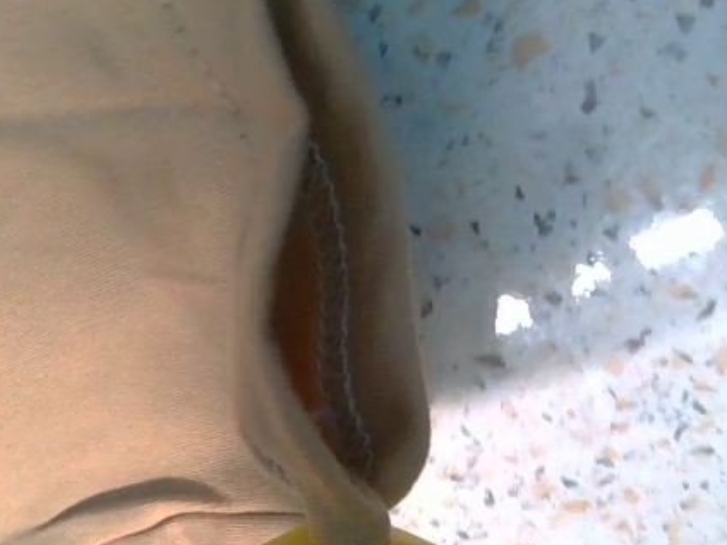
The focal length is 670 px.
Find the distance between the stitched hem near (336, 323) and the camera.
around 10.1 centimeters
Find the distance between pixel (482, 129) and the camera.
around 8.8 centimeters
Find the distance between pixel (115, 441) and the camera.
around 11.6 centimeters
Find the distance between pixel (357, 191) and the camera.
around 9.2 centimeters
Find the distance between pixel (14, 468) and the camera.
around 12.1 centimeters
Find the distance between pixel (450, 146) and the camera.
around 8.9 centimeters
